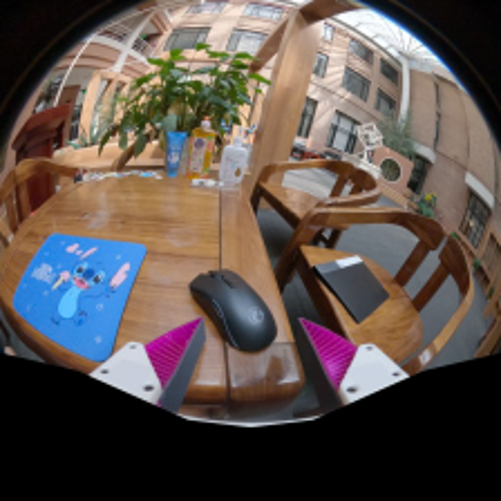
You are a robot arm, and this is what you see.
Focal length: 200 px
Turning the camera which way, right or left, would fail to move the dark notebook toward the centre of the frame? Answer: left
Shove the dark notebook toward the dark mouse: does it go right or left in this picture? Answer: left
If something moved straight from the lens to each object at the same pace, which trip, to the dark mouse or the dark notebook, would be quicker? Answer: the dark mouse
Suppose the dark notebook and the dark mouse were aligned directly in front of the lens, one behind the other. Which would be hidden, the dark mouse or the dark notebook? Answer: the dark notebook
